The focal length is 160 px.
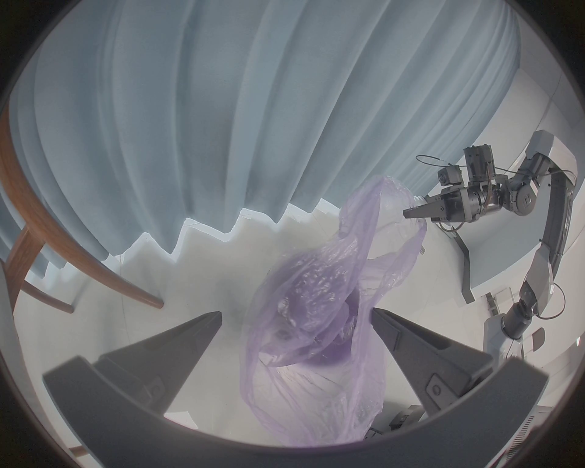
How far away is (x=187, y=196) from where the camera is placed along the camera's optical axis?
16.24 inches

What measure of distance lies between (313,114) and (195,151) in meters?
0.284

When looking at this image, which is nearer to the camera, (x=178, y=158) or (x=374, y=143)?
(x=178, y=158)

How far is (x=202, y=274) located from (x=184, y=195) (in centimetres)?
24.4

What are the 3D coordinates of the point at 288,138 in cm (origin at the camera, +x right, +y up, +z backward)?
(-1.0, 24.7, -36.9)

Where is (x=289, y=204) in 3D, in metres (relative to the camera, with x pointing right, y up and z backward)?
(-0.012, 0.135, -0.713)

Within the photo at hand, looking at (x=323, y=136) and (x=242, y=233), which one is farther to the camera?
(x=242, y=233)

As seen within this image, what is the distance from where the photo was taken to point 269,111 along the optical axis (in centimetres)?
31.8

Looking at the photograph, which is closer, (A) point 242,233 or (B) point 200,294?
(B) point 200,294

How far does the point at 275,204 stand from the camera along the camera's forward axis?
56.5 cm

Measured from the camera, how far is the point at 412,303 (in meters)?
0.656

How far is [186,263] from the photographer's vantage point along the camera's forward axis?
1.423 feet

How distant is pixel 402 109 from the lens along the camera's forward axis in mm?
393

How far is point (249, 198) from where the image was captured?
56.7 centimetres

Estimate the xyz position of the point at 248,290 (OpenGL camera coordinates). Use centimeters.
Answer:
(-13.3, -17.1, -46.1)

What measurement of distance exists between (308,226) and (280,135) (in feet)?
1.335

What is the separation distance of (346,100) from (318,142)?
5.95 inches

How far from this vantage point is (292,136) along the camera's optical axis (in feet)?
1.194

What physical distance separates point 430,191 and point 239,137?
244.5cm

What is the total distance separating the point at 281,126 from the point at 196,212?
0.362 meters

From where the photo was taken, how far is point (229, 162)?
0.316 metres

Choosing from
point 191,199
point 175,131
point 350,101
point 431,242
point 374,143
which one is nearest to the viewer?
point 175,131

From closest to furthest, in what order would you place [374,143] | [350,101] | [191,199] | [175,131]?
[175,131], [350,101], [191,199], [374,143]
